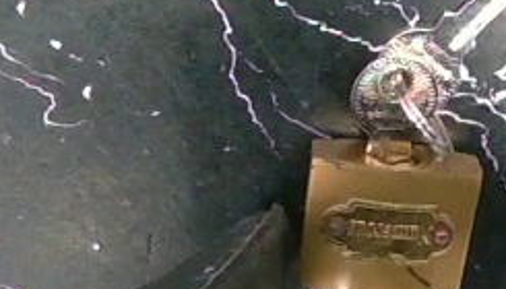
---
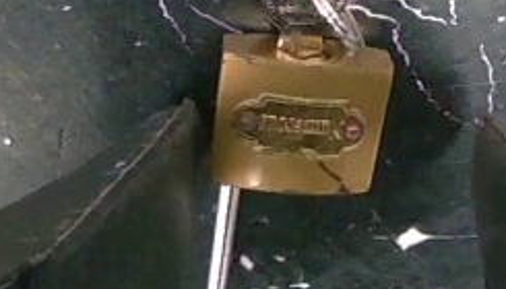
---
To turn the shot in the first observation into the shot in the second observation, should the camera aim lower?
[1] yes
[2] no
[1] yes
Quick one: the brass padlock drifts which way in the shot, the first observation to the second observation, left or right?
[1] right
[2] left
[2] left
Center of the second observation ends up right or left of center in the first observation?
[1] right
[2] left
[1] right
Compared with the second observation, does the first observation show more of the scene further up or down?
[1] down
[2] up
[2] up
